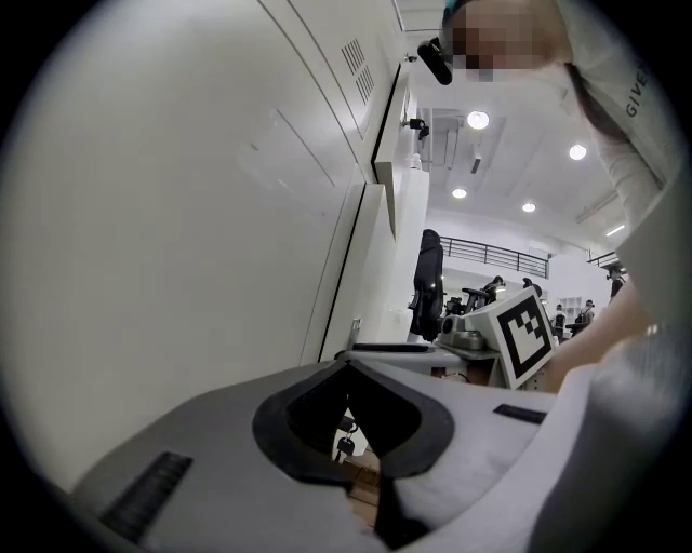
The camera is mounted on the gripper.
Who is nearer to the camera, the surface at [447, 243] or the surface at [208, 382]?
A. the surface at [447, 243]
B. the surface at [208, 382]

B

Determine whether the surface at [454, 146] is positioned at a distance of less than 8.1 metres from the camera.
A. Yes
B. No

A

camera distance: the surface at [267, 282] less than the surface at [488, 235]?
A. Yes
B. No

A

